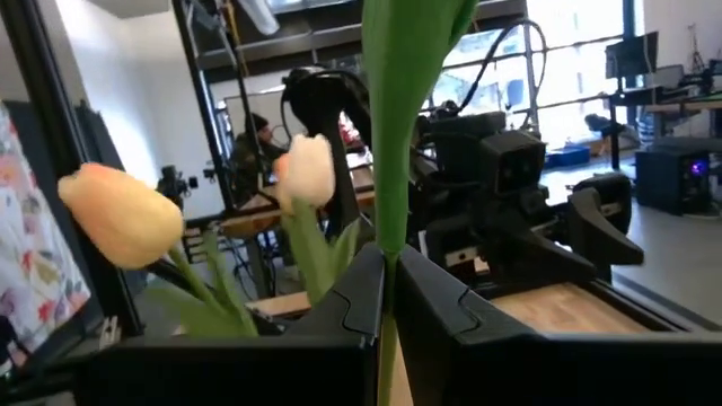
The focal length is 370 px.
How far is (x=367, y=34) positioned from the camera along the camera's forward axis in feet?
0.29

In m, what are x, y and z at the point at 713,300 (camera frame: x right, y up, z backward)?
(1.708, -0.492, -1.744)

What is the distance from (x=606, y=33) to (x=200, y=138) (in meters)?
5.00

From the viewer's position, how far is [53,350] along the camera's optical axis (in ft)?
7.43

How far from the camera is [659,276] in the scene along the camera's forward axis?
2030mm

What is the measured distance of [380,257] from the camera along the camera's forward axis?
9.3cm

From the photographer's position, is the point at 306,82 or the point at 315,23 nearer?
the point at 306,82

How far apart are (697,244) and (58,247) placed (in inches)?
165.52

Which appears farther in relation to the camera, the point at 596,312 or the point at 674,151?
the point at 674,151

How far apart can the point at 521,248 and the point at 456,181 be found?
0.13 m

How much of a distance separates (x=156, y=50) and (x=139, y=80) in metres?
0.40

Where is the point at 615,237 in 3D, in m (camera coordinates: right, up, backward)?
(0.179, -0.027, -0.253)

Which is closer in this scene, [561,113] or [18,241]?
[18,241]

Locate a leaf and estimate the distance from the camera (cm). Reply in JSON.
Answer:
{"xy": [403, 91], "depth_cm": 8.5}

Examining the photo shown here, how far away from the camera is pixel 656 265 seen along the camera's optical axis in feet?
7.01

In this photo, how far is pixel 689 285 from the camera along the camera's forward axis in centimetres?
189.6

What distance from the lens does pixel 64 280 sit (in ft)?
8.10

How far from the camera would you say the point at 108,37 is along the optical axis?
144.70 inches
